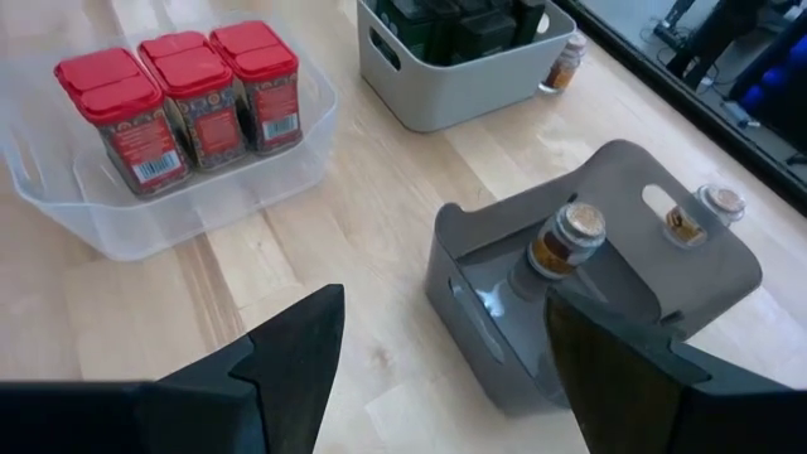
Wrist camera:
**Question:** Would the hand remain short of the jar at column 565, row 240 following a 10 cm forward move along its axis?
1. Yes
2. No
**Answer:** 1. Yes

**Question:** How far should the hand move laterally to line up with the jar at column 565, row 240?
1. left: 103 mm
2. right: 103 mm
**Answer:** 2. right: 103 mm

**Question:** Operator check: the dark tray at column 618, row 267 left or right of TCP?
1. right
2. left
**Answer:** 1. right

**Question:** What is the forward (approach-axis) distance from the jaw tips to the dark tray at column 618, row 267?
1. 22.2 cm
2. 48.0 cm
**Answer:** 1. 22.2 cm

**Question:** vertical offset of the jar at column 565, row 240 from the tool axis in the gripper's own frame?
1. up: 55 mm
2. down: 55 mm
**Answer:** 2. down: 55 mm

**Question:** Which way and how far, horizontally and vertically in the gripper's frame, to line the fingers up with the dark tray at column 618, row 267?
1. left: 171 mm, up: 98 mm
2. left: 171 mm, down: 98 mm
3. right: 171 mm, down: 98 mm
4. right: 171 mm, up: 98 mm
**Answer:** 3. right: 171 mm, down: 98 mm

